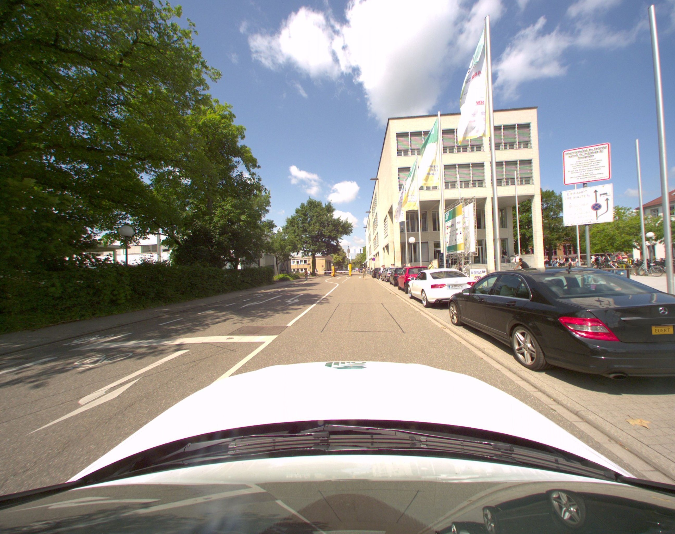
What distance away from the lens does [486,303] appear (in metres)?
4.81

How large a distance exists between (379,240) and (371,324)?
142ft

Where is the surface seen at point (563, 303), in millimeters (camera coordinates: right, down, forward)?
(2920, 500, 3338)

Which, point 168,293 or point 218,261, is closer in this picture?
point 168,293

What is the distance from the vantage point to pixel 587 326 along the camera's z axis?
2986mm

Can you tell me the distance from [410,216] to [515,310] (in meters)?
37.7

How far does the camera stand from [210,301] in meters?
15.2

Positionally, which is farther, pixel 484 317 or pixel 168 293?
pixel 168 293

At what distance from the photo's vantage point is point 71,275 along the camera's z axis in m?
9.15

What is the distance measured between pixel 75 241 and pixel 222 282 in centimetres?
997

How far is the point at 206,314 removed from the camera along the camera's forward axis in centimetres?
1042

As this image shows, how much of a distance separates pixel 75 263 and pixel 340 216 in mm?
49732

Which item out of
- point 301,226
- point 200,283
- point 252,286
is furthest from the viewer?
point 301,226

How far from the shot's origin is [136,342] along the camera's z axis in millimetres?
6353

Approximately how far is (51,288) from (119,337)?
393cm

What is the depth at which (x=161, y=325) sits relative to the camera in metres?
8.59

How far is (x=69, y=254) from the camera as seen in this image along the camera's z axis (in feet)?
28.5

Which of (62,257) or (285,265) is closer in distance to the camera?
(62,257)

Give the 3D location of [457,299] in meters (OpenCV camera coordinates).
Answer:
(2.82, 0.82, 6.18)

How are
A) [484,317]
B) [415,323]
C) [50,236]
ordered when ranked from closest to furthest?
[484,317] < [415,323] < [50,236]

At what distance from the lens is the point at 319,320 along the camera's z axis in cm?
776

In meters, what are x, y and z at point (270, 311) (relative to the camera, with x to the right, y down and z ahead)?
(-2.79, 1.77, 9.83)

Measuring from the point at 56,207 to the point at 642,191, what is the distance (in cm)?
3331
